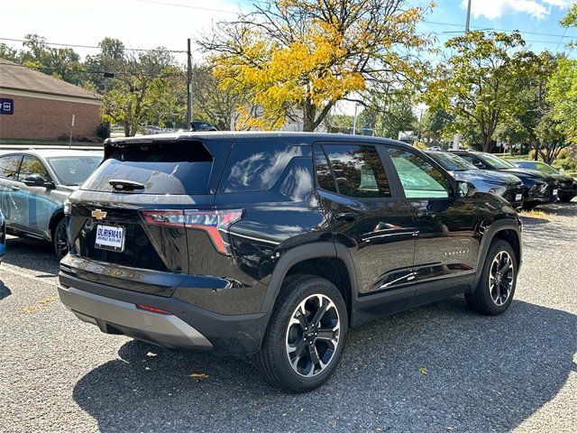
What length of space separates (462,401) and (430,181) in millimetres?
2023

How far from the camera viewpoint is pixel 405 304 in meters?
4.28

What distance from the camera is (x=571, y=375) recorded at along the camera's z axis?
3.95 meters

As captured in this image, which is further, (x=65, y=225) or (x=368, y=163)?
(x=65, y=225)

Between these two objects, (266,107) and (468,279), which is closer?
(468,279)

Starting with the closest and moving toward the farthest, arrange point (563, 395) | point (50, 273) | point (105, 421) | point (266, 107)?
point (105, 421), point (563, 395), point (50, 273), point (266, 107)

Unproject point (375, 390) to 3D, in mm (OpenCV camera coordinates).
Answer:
(618, 1233, 3600)

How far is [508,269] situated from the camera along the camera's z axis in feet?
17.8

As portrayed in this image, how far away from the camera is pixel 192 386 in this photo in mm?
3590

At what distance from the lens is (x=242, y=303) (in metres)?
3.12

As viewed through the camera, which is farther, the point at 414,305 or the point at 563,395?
the point at 414,305

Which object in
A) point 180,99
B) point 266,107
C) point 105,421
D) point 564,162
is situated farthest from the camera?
point 180,99

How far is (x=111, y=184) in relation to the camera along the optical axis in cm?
342

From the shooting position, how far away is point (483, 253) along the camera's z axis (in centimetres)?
505

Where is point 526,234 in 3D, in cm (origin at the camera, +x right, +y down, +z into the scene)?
(529, 39, 1123)

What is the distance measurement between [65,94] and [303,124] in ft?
108

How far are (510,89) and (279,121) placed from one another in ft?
38.7

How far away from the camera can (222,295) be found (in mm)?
3059

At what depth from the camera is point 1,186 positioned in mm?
8023

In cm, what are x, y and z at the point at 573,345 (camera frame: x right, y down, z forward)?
(258, 116, 458)

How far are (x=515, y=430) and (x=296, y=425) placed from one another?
1359 mm

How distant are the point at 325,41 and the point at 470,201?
34.2 feet

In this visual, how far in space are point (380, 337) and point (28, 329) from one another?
3177mm
